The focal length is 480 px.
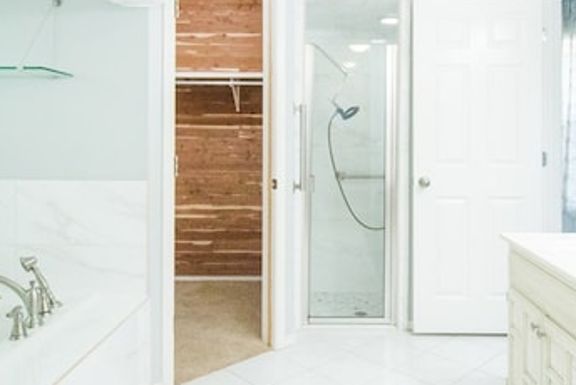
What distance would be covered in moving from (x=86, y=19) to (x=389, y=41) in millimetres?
1851

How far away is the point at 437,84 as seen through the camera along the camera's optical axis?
2.81 metres

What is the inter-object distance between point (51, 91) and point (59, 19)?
34 centimetres

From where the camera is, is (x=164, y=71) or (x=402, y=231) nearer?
(x=164, y=71)

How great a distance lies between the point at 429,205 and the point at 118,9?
2.03 meters

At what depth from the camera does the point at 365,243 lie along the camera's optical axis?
131 inches

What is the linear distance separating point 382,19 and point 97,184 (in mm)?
2052

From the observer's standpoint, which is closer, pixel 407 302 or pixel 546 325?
pixel 546 325

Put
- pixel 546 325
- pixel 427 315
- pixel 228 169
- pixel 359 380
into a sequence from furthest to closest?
pixel 228 169 → pixel 427 315 → pixel 359 380 → pixel 546 325

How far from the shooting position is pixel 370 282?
3.33 m

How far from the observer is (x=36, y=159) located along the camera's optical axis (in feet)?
7.81

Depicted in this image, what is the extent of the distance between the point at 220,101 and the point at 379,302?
2.04 metres

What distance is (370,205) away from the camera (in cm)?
330

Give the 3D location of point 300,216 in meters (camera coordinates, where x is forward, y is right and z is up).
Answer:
(3.00, 0.09, -0.14)

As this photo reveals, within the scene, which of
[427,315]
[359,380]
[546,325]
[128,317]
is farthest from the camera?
[427,315]

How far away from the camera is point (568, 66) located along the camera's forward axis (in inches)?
142

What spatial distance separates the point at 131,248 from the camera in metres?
2.37

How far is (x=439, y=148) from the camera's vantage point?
2.85 m

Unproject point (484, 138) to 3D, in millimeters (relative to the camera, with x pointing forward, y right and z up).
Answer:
(2801, 1202, 334)

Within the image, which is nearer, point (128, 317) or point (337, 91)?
point (128, 317)

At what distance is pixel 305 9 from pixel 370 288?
1.93 meters

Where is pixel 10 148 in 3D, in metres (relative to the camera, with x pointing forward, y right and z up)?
(2.38, -1.30, 0.22)

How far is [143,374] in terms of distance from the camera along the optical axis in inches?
92.1
